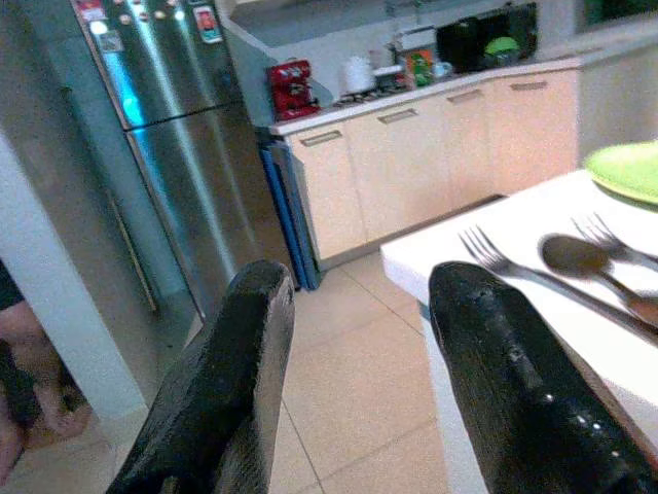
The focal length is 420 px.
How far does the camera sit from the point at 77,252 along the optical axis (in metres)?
1.16

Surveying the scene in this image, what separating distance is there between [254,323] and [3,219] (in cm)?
121.1

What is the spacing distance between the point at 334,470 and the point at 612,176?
0.89 m

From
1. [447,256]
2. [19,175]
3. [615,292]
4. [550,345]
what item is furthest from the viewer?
[19,175]

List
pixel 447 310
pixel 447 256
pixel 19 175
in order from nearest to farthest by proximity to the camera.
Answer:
pixel 447 310, pixel 447 256, pixel 19 175

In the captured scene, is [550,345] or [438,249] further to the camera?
[438,249]

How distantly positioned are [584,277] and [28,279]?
1221 mm

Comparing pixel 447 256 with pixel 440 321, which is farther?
pixel 447 256

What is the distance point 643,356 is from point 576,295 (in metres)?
0.06

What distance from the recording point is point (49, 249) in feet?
3.46

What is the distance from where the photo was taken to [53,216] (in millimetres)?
1082

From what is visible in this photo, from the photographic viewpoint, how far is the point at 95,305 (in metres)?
1.14

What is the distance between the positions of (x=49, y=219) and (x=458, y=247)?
1067 millimetres

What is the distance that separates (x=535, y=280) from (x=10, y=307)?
4.374 ft

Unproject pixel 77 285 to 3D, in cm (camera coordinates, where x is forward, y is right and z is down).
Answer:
(110.6, -67.1, 11.4)

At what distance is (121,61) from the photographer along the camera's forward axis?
4.523 feet

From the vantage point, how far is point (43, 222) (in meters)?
1.03

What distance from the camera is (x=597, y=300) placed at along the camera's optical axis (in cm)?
24.4

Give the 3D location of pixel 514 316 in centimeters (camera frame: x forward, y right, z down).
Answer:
(7.0, 3.1, 1.2)

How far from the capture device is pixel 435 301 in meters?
0.10

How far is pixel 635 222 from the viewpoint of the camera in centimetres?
32.4

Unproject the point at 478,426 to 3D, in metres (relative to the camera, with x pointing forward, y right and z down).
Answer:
(0.072, 0.026, 0.032)

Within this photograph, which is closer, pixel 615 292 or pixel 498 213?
pixel 615 292
